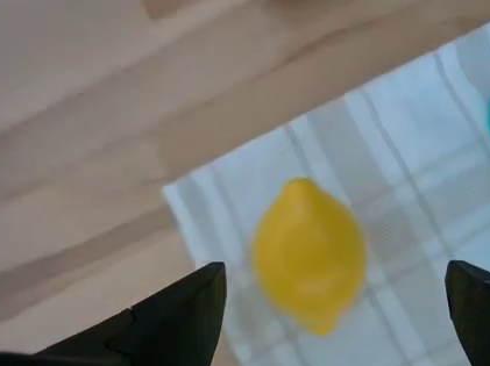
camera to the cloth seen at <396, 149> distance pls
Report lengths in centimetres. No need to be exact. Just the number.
17
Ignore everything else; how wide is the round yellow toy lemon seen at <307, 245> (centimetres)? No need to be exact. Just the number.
4
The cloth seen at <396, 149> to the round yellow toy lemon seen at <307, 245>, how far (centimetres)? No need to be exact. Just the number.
7
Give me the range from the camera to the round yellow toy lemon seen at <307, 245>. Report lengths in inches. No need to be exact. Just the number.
5
